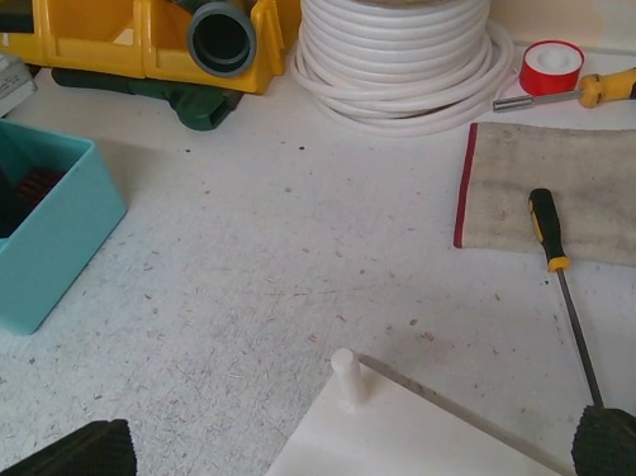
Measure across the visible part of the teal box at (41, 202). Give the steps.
Actual span ≈ 14.1 cm
Opposite edges: (1, 325), (63, 136)
Apparent span = √((63 - 1)² + (325 - 136)²) = 199 px
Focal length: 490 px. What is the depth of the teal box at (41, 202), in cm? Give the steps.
Distance from the camera = focal length · actual span / apparent span = 490 · 14.1 / 199 = 34.7 cm
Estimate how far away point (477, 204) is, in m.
0.36
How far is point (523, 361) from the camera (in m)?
0.31
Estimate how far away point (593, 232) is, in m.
0.33
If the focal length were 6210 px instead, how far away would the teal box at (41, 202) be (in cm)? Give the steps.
Distance from the camera = focal length · actual span / apparent span = 6210 · 14.1 / 199 = 440.0 cm
